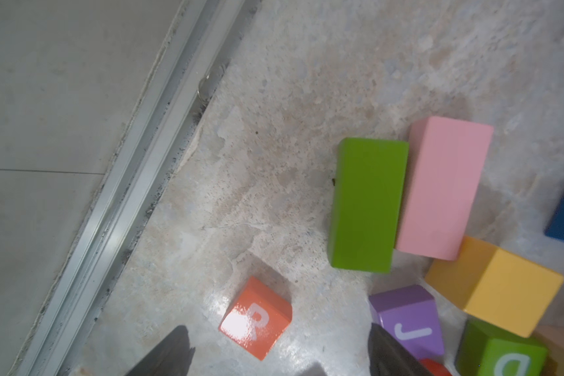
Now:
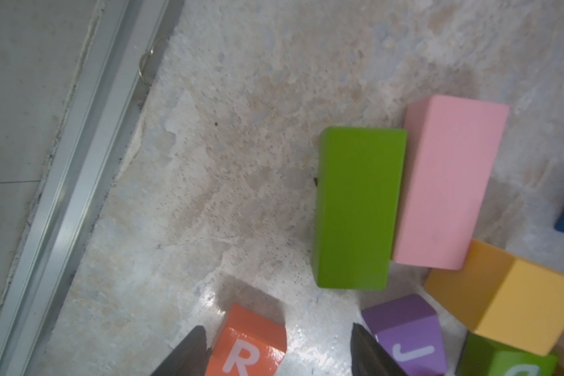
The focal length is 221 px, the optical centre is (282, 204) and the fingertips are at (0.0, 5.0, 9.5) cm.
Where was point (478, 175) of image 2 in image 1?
[469, 181]
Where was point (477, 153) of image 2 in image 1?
[466, 163]
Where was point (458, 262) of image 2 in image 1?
[453, 253]
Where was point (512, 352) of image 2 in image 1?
[503, 340]
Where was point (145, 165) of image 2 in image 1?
[199, 162]
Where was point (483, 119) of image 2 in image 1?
[472, 136]
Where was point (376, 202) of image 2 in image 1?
[382, 199]
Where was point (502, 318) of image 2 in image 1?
[486, 299]
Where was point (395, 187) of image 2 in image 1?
[398, 188]
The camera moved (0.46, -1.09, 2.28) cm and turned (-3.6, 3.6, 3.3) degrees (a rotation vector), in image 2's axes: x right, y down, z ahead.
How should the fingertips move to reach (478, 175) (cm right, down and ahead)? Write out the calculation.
Match in image 1: (469, 181)
Lens distortion: small
Without the rotation = (469, 181) rotated by (3.6, -3.6, -3.3) degrees = (446, 158)
Parallax in x = 446 − 478 = -32 px
Pixels from centre = 446 − 282 = 164 px
Depth = (focal length × move right − pixels from centre × move ahead) / parallax = (221 × 0.46 − 164 × 2.28) / (-32) = (101.66 − 373.92) / (-32) = -272.26 / (-32) = 8.5 cm
Right of the camera = (x − centre x) × depth / focal length = (478 − 282) × 8.5 / 221 = 7.5 cm
Down from the camera = (y − centre y) × depth / focal length = (175 − 204) × 8.5 / 221 = -1.1 cm
Offset = (right, down, depth) − fingertips = (7.5, -1.1, 8.5) − (0.0, 5.0, 9.5) = (7.5, -6.1, -1.0) cm
Between the fingers? no
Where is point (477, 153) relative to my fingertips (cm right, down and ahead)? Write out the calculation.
Match in image 1: (466, 163)
Lens distortion: small
Without the rotation = (466, 163) rotated by (3.6, -3.6, -3.3) degrees = (443, 141)
Parallax in x = 443 − 477 = -34 px
Pixels from centre = 443 − 282 = 161 px
Depth = (focal length × move right − pixels from centre × move ahead) / parallax = (221 × 0.46 − 161 × 2.28) / (-34) = (101.66 − 367.08) / (-34) = -265.42 / (-34) = 7.8 cm
Right of the camera = (x − centre x) × depth / focal length = (477 − 282) × 7.8 / 221 = 6.9 cm
Down from the camera = (y − centre y) × depth / focal length = (153 − 204) × 7.8 / 221 = -1.8 cm
Offset = (right, down, depth) − fingertips = (6.9, -1.8, 7.8) − (0.0, 5.0, 9.5) = (6.9, -6.8, -1.7) cm
Between the fingers? no
